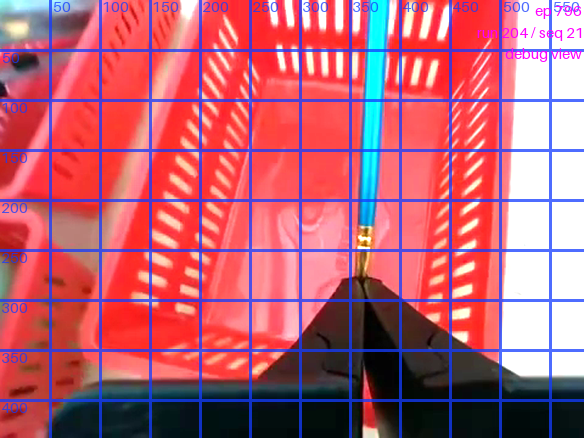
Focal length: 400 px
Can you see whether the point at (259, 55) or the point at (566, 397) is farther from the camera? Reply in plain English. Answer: When the point at (259, 55) and the point at (566, 397) are compared by camera distance, the farther is the point at (259, 55).
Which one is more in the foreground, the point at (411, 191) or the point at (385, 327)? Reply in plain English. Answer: When the point at (411, 191) and the point at (385, 327) are compared by distance to the camera, the closer is the point at (385, 327).
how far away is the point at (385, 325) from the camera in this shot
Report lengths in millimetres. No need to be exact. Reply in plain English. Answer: The estimated depth of the point at (385, 325) from the camera is 76 millimeters.
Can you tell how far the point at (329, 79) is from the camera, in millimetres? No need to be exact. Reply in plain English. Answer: From the lens, the point at (329, 79) is about 190 millimeters away.
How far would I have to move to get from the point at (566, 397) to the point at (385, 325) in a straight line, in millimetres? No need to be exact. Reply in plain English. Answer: A straight line from the point at (566, 397) to the point at (385, 325) would be 44 millimeters long.
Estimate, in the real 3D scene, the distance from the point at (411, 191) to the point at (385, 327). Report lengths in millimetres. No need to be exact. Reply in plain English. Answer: The straight-line distance between the point at (411, 191) and the point at (385, 327) is 107 millimeters.
